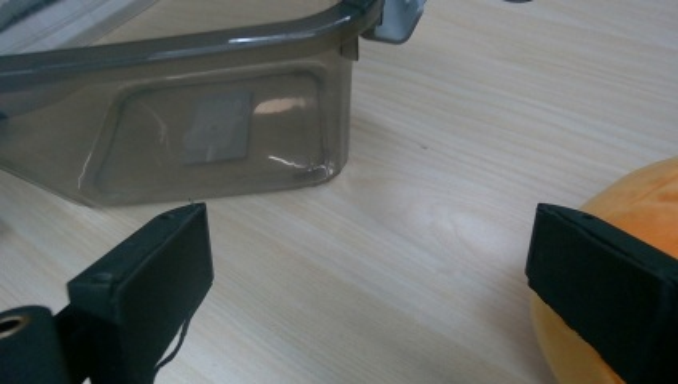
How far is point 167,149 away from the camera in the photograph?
10.37 inches

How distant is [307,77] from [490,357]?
0.232 metres

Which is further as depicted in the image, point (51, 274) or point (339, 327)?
point (51, 274)

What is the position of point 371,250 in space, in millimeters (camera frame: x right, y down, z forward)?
(20, 36, 212)

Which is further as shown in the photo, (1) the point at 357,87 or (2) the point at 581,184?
(1) the point at 357,87

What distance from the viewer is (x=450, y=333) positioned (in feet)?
0.611

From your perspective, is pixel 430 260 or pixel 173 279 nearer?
pixel 173 279

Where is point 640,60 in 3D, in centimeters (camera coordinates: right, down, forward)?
(24.0, -10.5, 27.5)

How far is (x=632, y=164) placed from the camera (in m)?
0.229

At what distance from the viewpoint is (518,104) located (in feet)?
0.856

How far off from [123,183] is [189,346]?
13.1cm

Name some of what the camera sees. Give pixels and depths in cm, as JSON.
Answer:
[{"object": "bin", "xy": [199, 120], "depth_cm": 27.6}, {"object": "orange plush", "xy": [638, 188], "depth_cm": 13.6}]

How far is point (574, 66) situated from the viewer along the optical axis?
277 millimetres

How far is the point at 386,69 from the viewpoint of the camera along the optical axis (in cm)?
29.0

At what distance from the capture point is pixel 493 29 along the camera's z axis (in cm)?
30.6

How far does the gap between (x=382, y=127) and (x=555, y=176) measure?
0.121 meters

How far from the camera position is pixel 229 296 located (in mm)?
205

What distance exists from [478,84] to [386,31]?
5.85 inches
